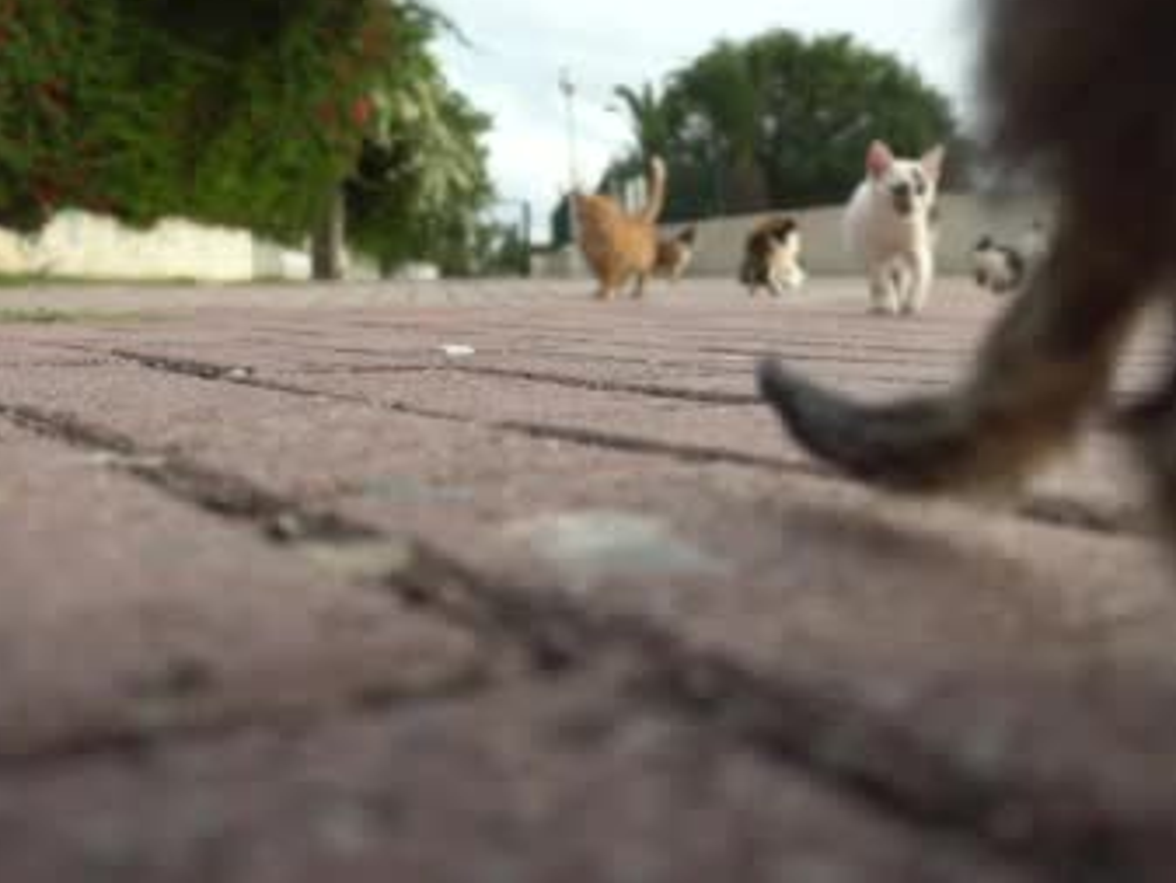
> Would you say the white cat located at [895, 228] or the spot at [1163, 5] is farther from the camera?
the white cat located at [895, 228]
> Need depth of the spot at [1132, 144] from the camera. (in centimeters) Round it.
91 centimeters
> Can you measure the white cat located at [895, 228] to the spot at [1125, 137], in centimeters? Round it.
194 centimeters
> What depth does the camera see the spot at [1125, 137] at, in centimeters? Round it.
91 centimeters
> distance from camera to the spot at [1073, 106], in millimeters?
912 millimeters
